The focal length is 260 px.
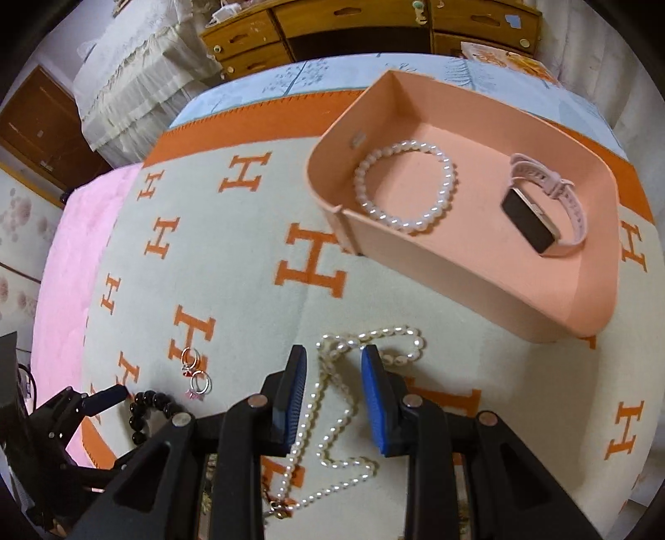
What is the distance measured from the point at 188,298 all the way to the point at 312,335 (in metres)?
0.11

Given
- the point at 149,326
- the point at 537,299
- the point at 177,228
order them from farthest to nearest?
1. the point at 177,228
2. the point at 149,326
3. the point at 537,299

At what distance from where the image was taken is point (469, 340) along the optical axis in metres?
0.12

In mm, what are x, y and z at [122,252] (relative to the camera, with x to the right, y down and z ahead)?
(-258, -41, 229)

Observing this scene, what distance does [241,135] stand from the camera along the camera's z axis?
0.719 feet

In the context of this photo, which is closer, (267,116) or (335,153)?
(335,153)

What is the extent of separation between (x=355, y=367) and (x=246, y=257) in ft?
0.34

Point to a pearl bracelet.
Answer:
(403, 187)

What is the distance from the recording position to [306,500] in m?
0.11

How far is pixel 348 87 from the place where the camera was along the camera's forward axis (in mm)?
205

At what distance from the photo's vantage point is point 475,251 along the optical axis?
0.425 feet

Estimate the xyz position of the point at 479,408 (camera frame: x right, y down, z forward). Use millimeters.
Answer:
(78, 65, 108)

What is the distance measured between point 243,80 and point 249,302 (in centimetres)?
36.3

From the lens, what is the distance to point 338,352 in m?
0.14

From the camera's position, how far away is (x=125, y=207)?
0.26 meters

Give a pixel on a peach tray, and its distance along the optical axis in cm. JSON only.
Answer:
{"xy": [457, 270], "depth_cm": 9.4}

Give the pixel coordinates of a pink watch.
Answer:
[540, 207]

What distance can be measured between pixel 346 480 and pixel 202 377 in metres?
0.12

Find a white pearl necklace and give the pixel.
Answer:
(332, 398)

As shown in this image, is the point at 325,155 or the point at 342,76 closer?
the point at 325,155

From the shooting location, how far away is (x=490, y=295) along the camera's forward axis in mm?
93
